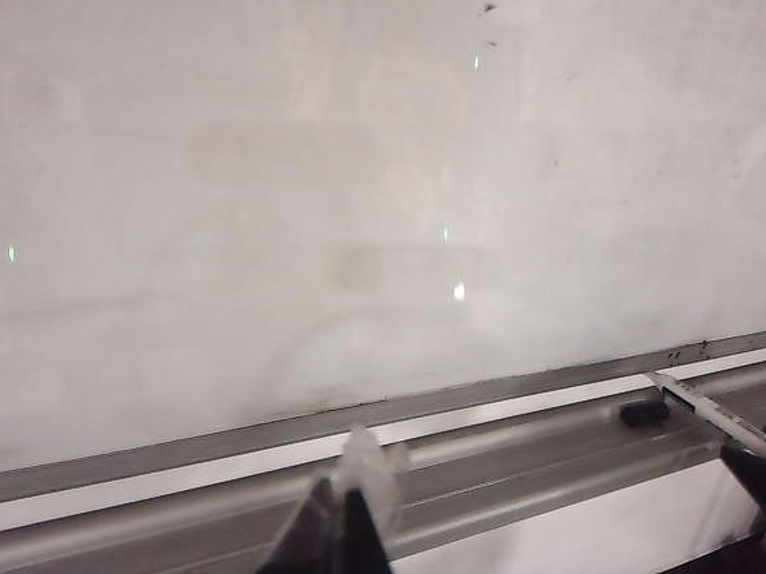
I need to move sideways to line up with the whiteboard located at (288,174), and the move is 1.6 in to the left.
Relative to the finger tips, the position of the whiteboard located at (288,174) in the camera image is higher.
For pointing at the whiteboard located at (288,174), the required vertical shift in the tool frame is down.
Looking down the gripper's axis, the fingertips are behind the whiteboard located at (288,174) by 7.7 in.
